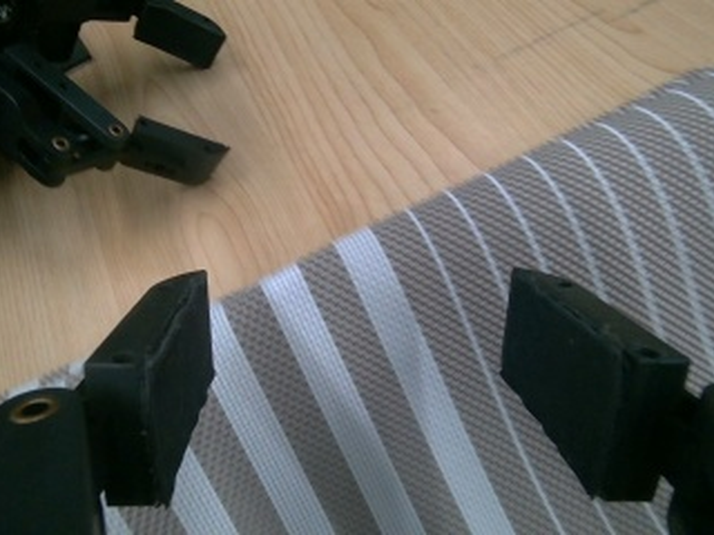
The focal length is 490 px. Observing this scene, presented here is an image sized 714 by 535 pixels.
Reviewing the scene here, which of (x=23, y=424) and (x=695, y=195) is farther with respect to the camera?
(x=695, y=195)

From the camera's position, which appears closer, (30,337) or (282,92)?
(30,337)

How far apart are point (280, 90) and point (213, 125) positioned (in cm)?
3.9

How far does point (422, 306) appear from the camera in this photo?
15.4 cm

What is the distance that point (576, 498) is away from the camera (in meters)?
0.152

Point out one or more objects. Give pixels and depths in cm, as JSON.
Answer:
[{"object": "grey cloth", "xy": [561, 224], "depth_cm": 16.2}]

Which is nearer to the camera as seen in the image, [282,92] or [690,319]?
[690,319]

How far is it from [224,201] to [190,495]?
4.99 inches

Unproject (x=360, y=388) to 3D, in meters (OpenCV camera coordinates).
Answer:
(0.001, 0.037, 0.150)

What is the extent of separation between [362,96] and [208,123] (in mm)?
79

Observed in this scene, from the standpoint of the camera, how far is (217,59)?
262mm

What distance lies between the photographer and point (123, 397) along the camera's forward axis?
6.4cm

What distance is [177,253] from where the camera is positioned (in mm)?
206

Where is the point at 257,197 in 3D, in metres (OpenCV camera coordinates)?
(-0.046, -0.032, 0.218)

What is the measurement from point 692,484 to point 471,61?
226 mm

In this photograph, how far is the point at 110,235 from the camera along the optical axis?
0.692ft

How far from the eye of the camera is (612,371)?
73mm

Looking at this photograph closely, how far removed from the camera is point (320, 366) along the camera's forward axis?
149 mm
